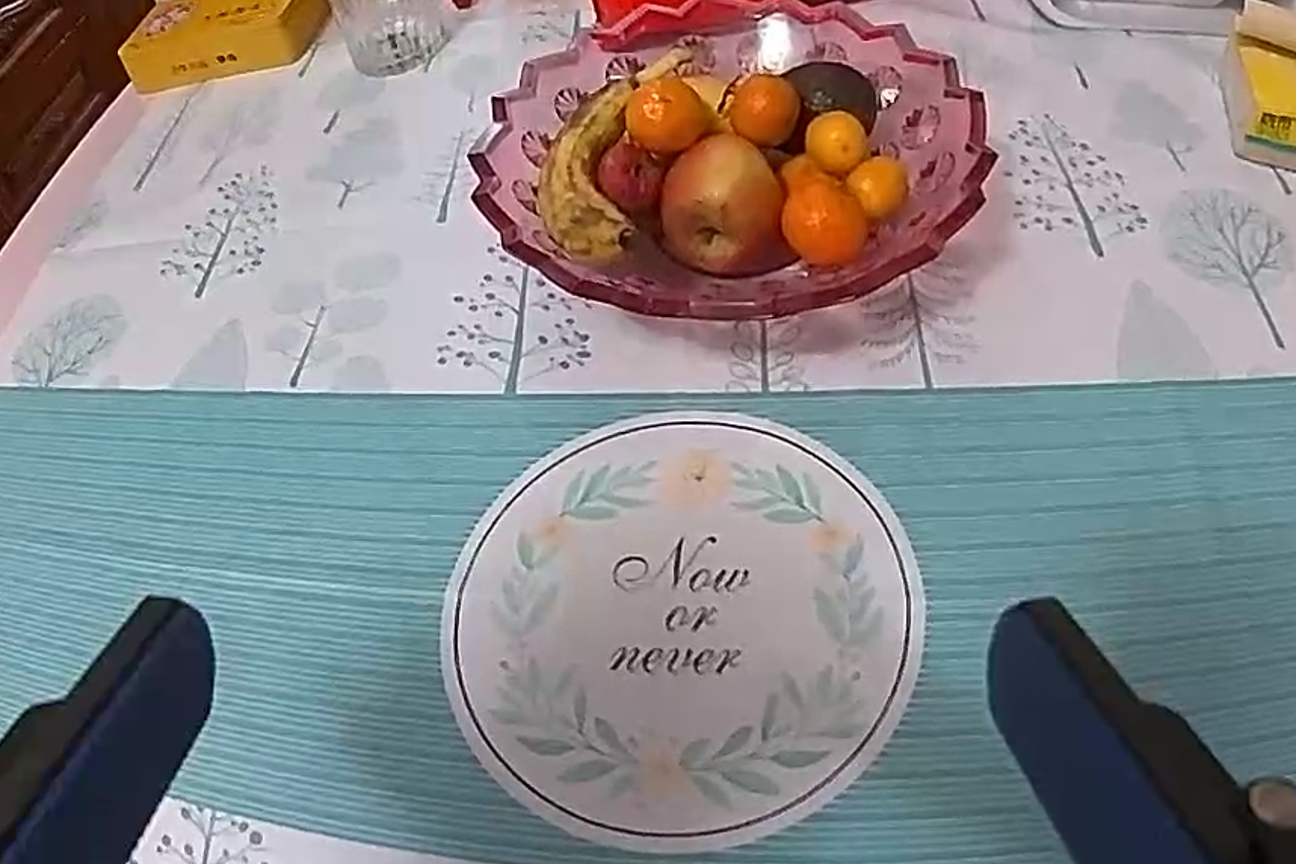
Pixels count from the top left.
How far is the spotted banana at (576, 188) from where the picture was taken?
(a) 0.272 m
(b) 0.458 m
(b) 0.458 m
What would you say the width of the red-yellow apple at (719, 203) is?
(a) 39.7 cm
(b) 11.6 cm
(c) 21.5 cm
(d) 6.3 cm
(d) 6.3 cm
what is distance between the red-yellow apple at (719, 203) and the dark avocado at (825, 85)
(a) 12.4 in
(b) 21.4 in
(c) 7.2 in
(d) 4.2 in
(d) 4.2 in
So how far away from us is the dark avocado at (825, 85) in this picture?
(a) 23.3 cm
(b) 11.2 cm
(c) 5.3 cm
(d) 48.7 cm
(d) 48.7 cm
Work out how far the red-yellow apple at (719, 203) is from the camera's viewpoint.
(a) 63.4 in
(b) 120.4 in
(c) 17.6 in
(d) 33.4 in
(c) 17.6 in
